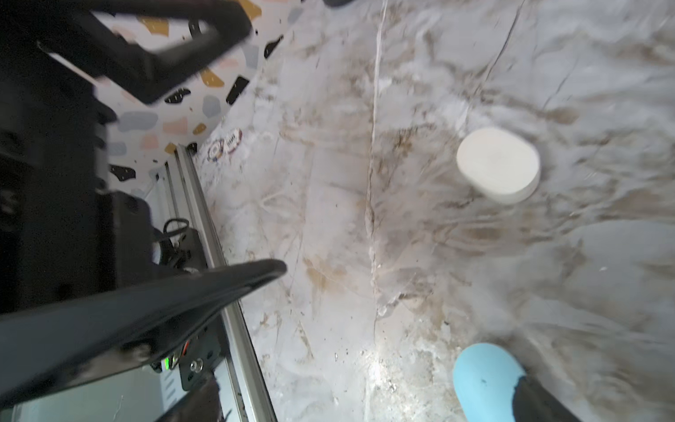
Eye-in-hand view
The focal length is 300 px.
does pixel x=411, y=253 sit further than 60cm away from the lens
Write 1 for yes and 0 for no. 0
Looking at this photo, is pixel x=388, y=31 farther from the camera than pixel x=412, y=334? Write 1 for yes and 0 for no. 1
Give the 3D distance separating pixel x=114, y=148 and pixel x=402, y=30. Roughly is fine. roughly 52cm
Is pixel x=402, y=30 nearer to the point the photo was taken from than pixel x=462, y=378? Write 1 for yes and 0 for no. 0
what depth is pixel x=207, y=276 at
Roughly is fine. roughly 9cm
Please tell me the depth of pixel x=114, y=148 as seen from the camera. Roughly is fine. roughly 57cm
